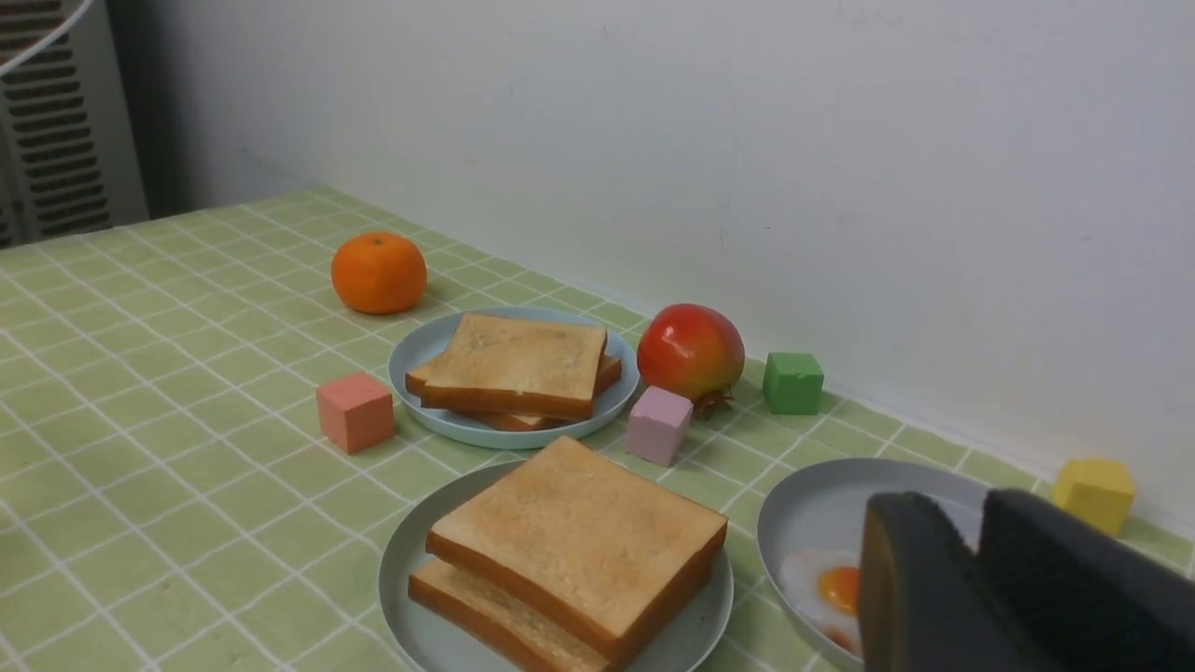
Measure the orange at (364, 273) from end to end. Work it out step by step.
Real span ≈ 7.8 cm
Edges: (330, 273), (427, 273)
Span in the image = 427 − 330 = 97 px
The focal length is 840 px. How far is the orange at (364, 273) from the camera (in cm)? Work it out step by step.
Distance from the camera = focal length × real span ÷ span in the image = 840 × 7.8 ÷ 97 = 67.5 cm
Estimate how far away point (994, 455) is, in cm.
60.7
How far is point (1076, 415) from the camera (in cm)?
56.9
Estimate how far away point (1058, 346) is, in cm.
56.1
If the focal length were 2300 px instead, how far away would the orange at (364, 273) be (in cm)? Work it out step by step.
Distance from the camera = focal length × real span ÷ span in the image = 2300 × 7.8 ÷ 97 = 184.9 cm
